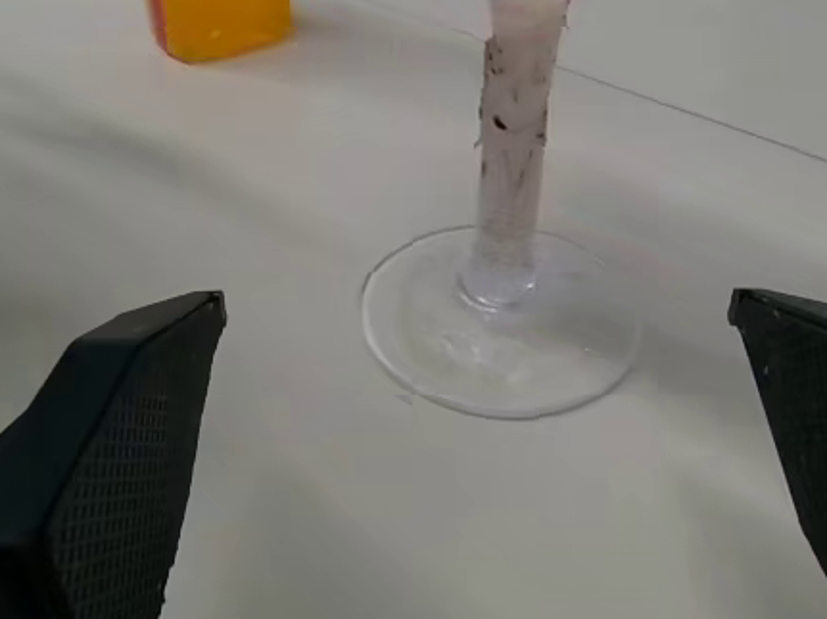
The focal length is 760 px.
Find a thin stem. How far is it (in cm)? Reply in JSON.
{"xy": [530, 20], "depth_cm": 14.0}
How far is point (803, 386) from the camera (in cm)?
8.4
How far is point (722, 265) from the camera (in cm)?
20.2
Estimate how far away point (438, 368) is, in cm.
17.2
